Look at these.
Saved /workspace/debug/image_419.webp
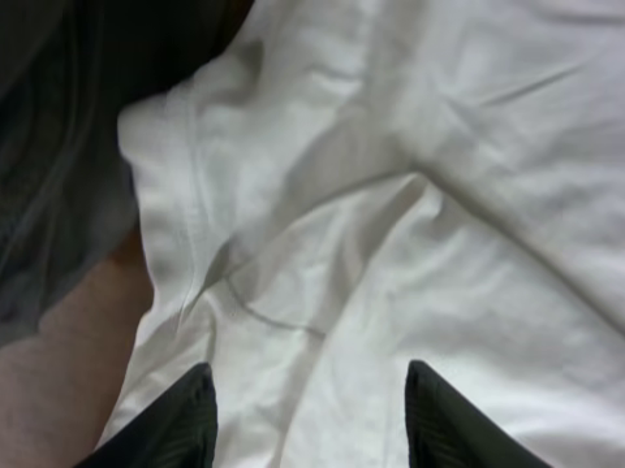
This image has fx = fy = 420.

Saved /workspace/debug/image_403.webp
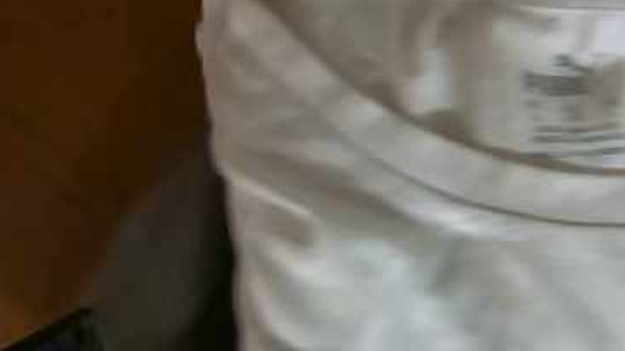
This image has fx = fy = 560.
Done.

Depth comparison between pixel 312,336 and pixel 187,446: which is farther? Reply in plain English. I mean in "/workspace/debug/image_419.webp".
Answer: It's pixel 312,336.
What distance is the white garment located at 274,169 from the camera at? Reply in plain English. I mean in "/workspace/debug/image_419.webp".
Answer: The camera is 13.6 cm from the white garment located at 274,169.
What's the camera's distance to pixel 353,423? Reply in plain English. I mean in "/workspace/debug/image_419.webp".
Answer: 15.8 cm or so.
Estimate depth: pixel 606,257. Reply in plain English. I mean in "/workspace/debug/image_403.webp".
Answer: Roughly 13.6 cm.
